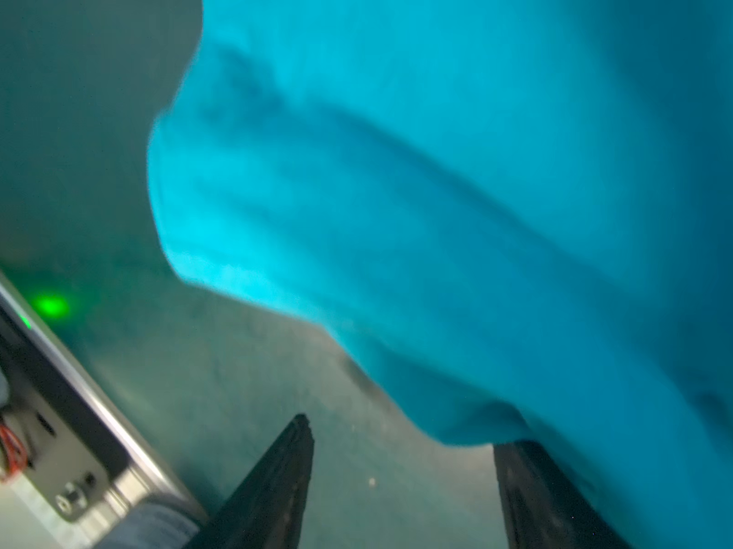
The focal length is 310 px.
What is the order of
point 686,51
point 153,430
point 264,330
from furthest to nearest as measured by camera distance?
point 153,430, point 264,330, point 686,51

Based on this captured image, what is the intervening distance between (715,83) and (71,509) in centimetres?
29.9

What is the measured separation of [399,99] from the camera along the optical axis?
0.268 ft

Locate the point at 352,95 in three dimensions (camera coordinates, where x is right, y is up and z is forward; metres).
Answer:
(-0.004, 0.047, 0.084)

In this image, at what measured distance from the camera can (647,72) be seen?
6.5 centimetres

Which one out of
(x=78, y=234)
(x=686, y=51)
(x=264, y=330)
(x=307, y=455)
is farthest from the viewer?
(x=78, y=234)

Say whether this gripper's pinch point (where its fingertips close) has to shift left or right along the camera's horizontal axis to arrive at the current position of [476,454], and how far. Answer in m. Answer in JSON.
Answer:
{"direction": "right", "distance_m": 0.031}

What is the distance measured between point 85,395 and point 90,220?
8.9 cm

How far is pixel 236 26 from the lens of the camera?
0.089 metres

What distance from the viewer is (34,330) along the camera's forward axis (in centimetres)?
17.3

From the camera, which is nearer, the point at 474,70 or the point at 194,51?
the point at 474,70

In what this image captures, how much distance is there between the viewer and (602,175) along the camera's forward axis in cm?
7.4

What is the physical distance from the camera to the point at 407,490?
4.87 inches

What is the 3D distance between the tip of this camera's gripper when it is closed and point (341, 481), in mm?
55

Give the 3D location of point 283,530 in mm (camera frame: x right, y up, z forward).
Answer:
(-20, -60, 83)

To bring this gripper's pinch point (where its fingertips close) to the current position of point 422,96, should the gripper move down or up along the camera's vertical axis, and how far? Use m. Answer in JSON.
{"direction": "up", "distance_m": 0.091}

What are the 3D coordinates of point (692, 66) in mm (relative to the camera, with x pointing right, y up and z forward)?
(75, 45, 62)

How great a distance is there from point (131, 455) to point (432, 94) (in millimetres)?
214

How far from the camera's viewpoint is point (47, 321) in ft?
0.564

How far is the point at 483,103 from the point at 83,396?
22.3 centimetres

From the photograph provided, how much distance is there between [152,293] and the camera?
14.1cm

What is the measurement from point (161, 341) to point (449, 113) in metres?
0.148

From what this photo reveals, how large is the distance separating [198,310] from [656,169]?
0.526ft

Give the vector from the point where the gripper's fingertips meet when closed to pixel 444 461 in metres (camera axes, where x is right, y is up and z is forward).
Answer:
(0.021, -0.019, 0.018)

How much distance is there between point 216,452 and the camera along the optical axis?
0.156 metres

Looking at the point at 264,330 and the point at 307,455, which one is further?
the point at 264,330

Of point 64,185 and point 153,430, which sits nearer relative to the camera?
point 64,185
